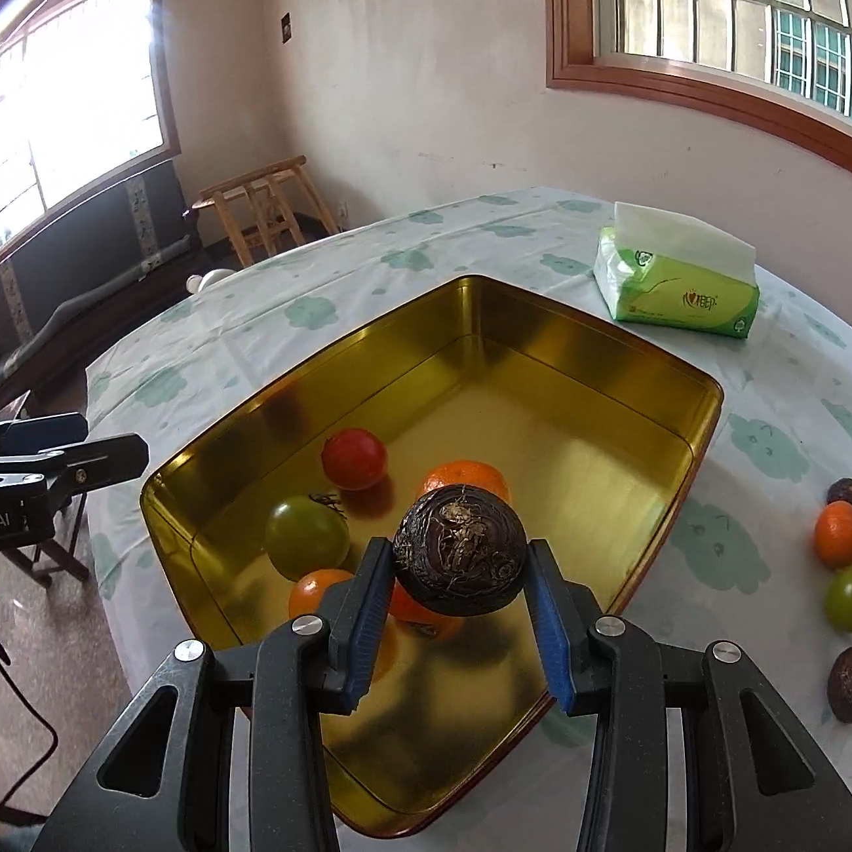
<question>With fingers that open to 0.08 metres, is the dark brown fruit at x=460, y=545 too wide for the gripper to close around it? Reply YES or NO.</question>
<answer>NO</answer>
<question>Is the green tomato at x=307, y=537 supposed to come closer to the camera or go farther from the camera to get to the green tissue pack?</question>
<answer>farther</answer>
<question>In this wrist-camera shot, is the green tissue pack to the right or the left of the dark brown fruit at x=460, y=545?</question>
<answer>right</answer>
